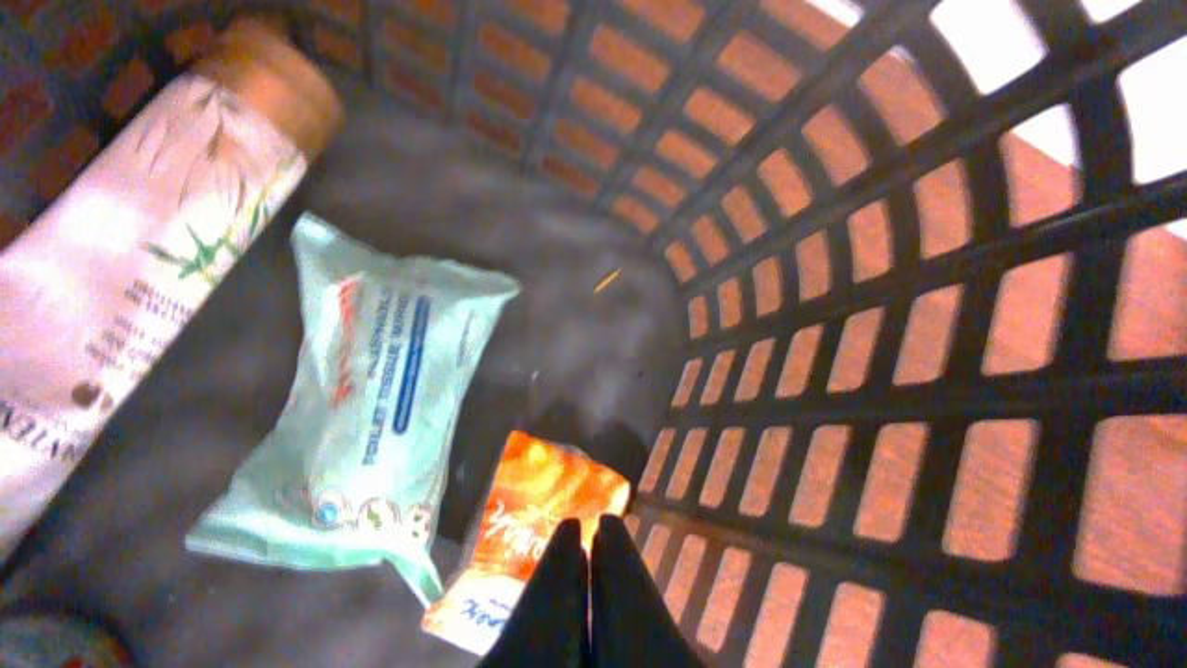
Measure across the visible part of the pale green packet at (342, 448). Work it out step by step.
True span ~ 10.6 cm
Edges: (312, 567), (392, 257)
Span in the image = sqrt((392 - 312)**2 + (567 - 257)**2) = 320 px
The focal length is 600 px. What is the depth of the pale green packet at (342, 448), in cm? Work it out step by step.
Distance from the camera = focal length * true span / span in the image = 600 * 10.6 / 320 = 19.9 cm
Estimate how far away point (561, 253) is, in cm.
26.5
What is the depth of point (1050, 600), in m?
0.090
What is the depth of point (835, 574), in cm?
12.9
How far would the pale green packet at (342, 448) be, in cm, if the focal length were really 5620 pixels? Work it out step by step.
Distance from the camera = focal length * true span / span in the image = 5620 * 10.6 / 320 = 186.2 cm
